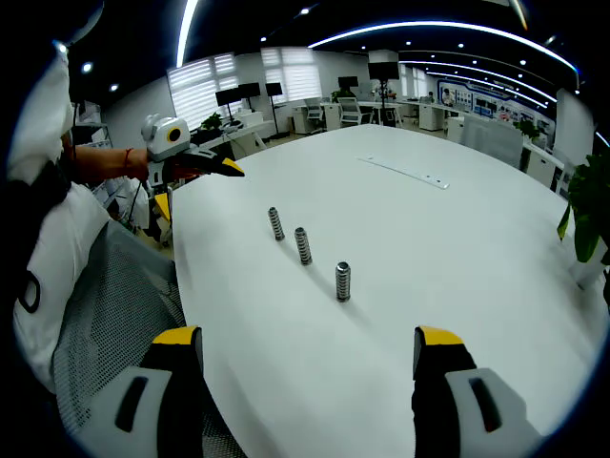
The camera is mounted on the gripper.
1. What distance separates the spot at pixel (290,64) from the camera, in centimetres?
375.2
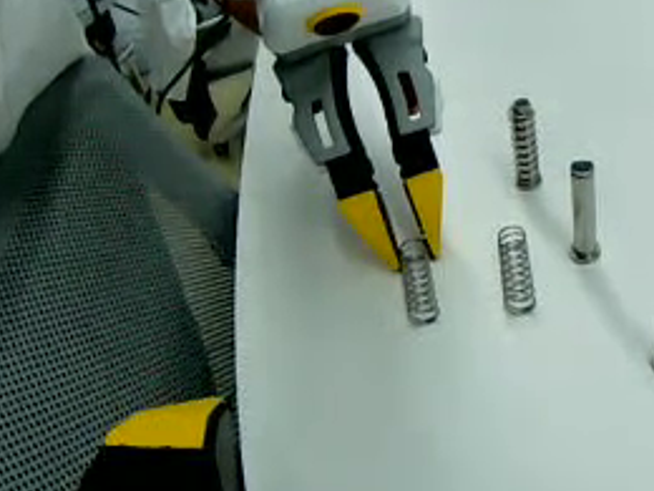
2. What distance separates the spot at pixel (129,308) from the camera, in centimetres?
30.6
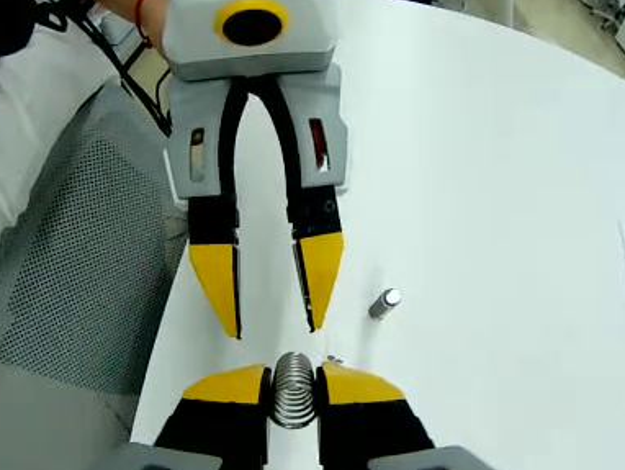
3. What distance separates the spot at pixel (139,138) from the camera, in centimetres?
29.7
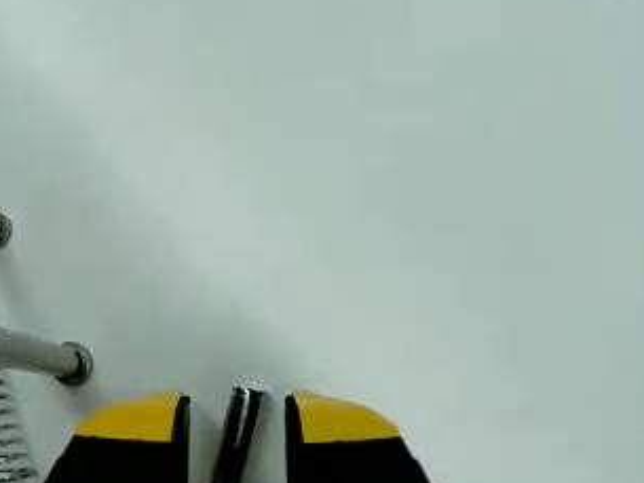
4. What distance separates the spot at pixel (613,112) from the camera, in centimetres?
17.9
